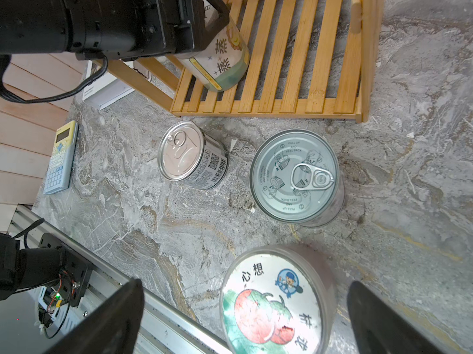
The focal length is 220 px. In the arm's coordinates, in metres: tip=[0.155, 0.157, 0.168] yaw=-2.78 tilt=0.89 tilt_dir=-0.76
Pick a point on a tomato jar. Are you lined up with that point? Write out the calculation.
Tomato jar: at (271, 308)
Where the gripper would land if lowered vertically: (294, 273)
Offset right in the image ≈ -0.018 m
Offset up in the image ≈ -0.023 m
Image right, in the arm's axes = (cos(yaw), sin(yaw)) = (cos(-2.78), sin(-2.78)) = (-0.935, -0.354)
Image up, in the arm's axes = (-sin(yaw), cos(yaw)) = (0.354, -0.935)
Move = offset right × image right + offset up × image up = -0.018 × (-0.935, -0.354) + (-0.023) × (0.354, -0.935) = (0.009, 0.028) m
New position = tip + move = (0.155, 0.157) + (0.009, 0.028) = (0.164, 0.185) m
Distance to move = √(0.009² + 0.028²) = 0.029 m
Lined up (within 0.02 m)? 0.029 ≥ 0.02, so no
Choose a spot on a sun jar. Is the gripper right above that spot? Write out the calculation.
Sun jar: at (220, 62)
Where the gripper would land if lowered vertically: (294, 273)
Offset right in the image ≈ -0.084 m
Offset up in the image ≈ 0.221 m
Image right, in the arm's axes = (cos(yaw), sin(yaw)) = (cos(-2.78), sin(-2.78)) = (-0.935, -0.354)
Image up, in the arm's axes = (-sin(yaw), cos(yaw)) = (0.354, -0.935)
Move = offset right × image right + offset up × image up = -0.084 × (-0.935, -0.354) + 0.221 × (0.354, -0.935) = (0.157, -0.177) m
New position = tip + move = (0.155, 0.157) + (0.157, -0.177) = (0.312, -0.020) m
Distance to move = √(0.157² + (-0.177)²) = 0.237 m
Lined up (within 0.02 m)? 0.237 ≥ 0.02, so no
